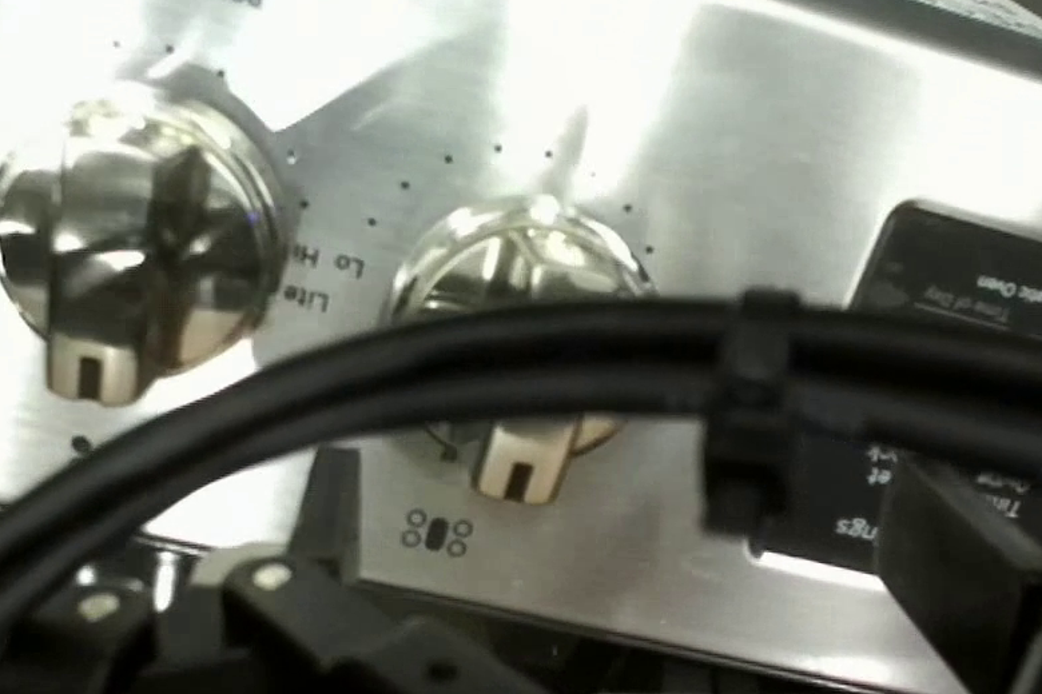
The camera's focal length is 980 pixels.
- I'd like to know the distance between the dark control display at column 965, row 272 and the shiny stove knob at column 140, row 230. In inches, please. Use a full sentence.
- Going straight from the dark control display at column 965, row 272 to the shiny stove knob at column 140, row 230 covers 6.1 in.
- how wide the shiny stove knob at column 140, row 230 is in inches? Use a full sentence.
- To grasp the shiny stove knob at column 140, row 230, the gripper must open about 2.0 in.
